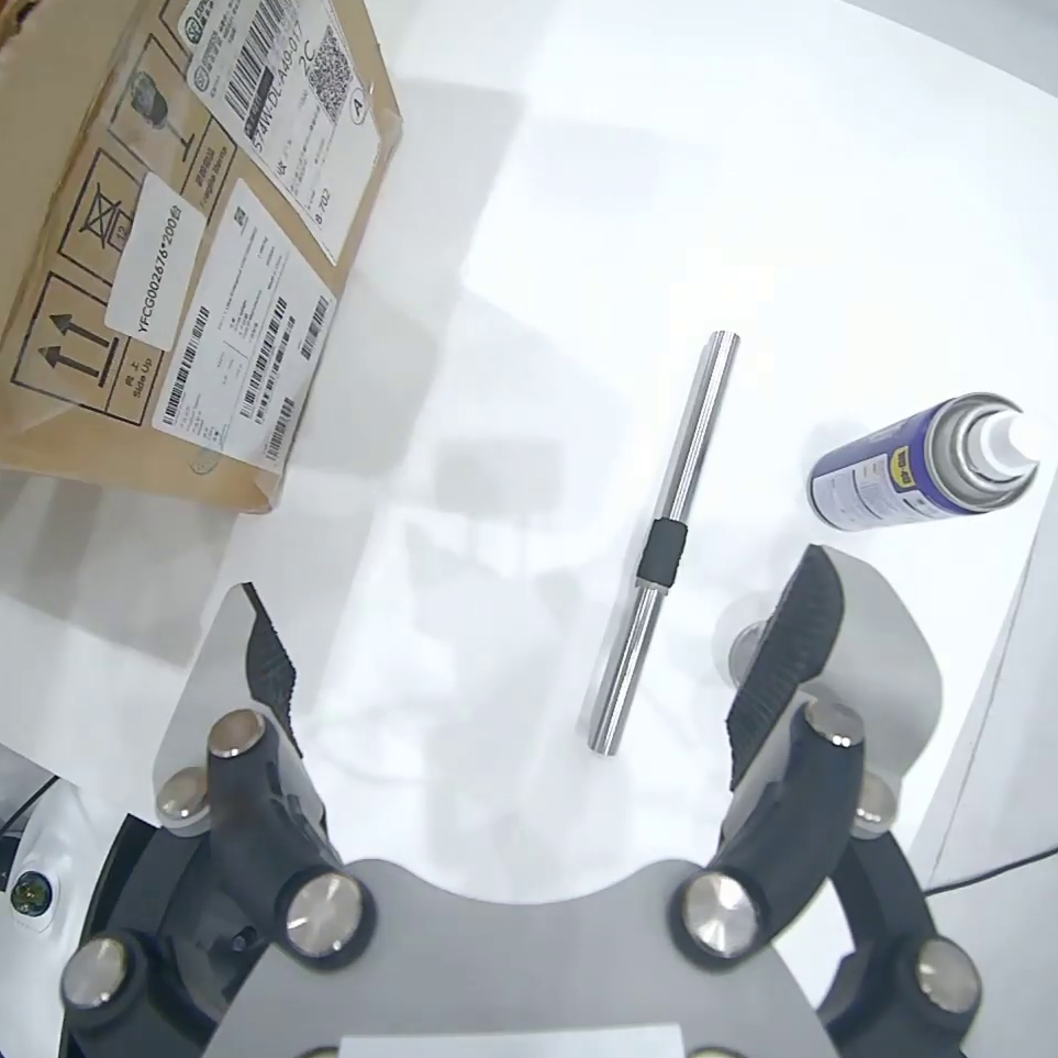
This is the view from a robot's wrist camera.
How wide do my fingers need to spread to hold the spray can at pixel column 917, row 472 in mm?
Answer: 40 mm
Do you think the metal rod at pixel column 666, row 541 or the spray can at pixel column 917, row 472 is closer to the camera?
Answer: the spray can
